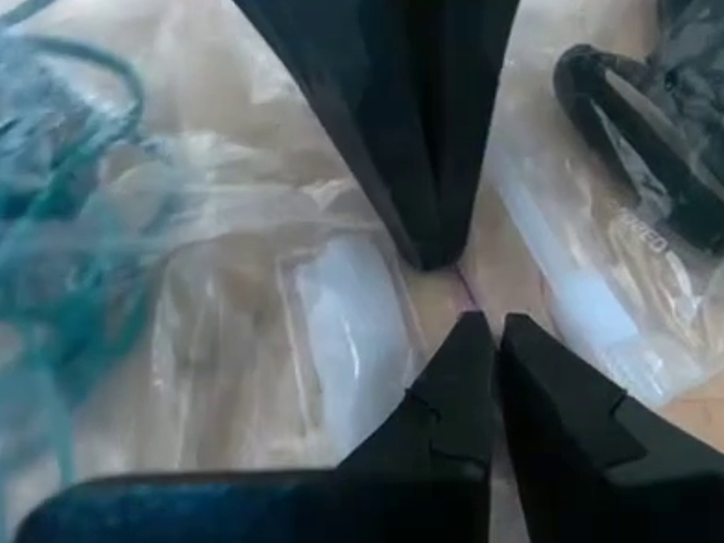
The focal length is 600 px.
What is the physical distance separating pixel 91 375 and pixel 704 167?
5.00 inches

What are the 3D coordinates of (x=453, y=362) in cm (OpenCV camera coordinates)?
(1.3, 1.3, 8.3)

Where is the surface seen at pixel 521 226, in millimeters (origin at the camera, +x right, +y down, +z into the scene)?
(33, -9, 121)

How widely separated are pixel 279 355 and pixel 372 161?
0.04 meters

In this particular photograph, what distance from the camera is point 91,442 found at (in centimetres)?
11.4

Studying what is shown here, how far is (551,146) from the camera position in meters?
0.13

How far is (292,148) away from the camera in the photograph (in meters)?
0.13

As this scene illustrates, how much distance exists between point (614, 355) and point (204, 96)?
104mm

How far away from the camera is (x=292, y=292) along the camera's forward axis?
12.1 cm

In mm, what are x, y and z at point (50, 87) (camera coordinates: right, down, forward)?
(-69, -41, 143)

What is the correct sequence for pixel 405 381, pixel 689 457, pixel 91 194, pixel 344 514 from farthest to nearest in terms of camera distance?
1. pixel 91 194
2. pixel 405 381
3. pixel 689 457
4. pixel 344 514

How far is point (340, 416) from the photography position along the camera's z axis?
109 mm

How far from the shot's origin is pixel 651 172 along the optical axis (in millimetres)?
121

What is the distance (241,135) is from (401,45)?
5.4 cm

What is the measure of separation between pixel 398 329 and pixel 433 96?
0.143ft

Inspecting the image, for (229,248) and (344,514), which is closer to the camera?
(344,514)

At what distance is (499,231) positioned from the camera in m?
0.12

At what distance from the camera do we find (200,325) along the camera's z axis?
0.394 feet

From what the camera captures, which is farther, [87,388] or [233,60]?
[233,60]

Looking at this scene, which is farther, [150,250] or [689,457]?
[150,250]

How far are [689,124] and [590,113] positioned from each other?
0.84 inches

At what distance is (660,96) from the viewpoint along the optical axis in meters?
0.12

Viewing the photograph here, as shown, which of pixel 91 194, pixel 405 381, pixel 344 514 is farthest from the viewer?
pixel 91 194
